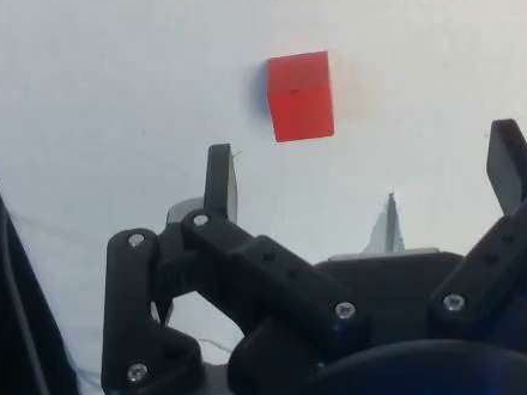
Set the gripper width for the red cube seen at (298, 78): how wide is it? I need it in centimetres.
Approximately 4.8 centimetres.
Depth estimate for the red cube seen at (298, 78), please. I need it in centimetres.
Approximately 57.2 centimetres.
